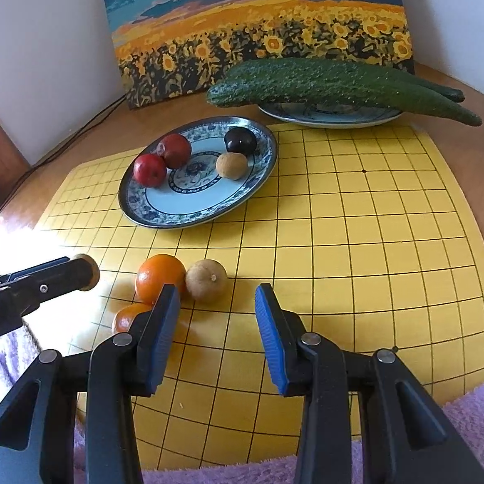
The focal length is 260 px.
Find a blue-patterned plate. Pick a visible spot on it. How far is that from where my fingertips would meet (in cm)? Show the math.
Where the fingertips would meet: at (221, 295), depth ≈ 12.9 cm
Blue-patterned plate: at (177, 218), depth ≈ 19.4 cm
Forward = object depth - fingertip depth = 19.4 - 12.9 = 6.5 cm
Right of the fingertips ≈ -3.3 cm
Down from the fingertips ≈ -4.1 cm
Straight-line distance = √(forward² + right² + down²) = √(6.5² + (-3.3)² + (-4.1)²) = 8.4 cm
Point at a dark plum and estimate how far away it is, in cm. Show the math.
Location: (240, 140)
Edges: (224, 136), (257, 145)
Size in pixels = √((257 - 224)² + (145 - 136)²) = 34 px
True size ≈ 2.9 cm
Depth = focal length · true size / size in pixels = 260 · 2.9 / 34 = 22.2 cm
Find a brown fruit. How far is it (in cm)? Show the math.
Location: (232, 165)
Edges: (215, 165), (248, 167)
Size in pixels = √((248 - 215)² + (167 - 165)²) = 33 px
True size ≈ 2.6 cm
Depth = focal length · true size / size in pixels = 260 · 2.6 / 33 = 20.5 cm
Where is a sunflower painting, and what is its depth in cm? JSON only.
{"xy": [260, 25], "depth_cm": 28.6}
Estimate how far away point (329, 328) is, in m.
0.119
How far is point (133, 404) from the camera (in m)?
0.119
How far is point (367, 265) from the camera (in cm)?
13.3
